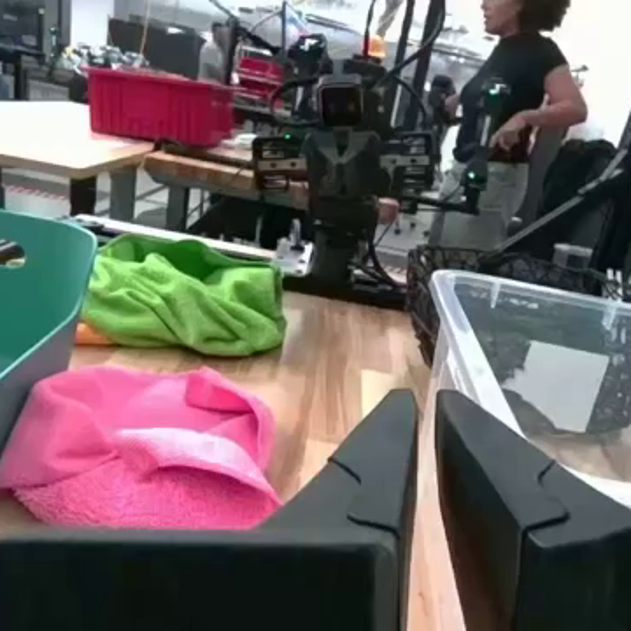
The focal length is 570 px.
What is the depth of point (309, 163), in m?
0.56
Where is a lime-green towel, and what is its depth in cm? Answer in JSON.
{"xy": [174, 297], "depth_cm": 52.3}
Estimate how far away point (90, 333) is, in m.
0.51
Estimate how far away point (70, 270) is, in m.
0.41
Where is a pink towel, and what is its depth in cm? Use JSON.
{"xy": [139, 446], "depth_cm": 29.9}
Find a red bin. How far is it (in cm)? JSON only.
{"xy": [151, 106], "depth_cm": 194.2}
